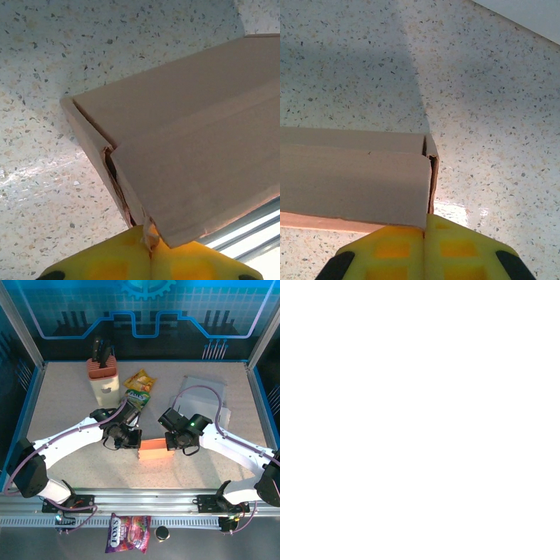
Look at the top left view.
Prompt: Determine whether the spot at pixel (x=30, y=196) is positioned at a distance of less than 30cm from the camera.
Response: Yep.

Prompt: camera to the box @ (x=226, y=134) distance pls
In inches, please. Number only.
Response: 3.8

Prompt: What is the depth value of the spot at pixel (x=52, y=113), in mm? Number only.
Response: 182

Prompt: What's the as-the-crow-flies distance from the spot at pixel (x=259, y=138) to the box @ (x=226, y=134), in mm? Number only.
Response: 11

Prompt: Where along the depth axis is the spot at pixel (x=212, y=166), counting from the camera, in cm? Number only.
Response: 8.7

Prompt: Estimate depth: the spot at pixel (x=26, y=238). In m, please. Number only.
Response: 0.204

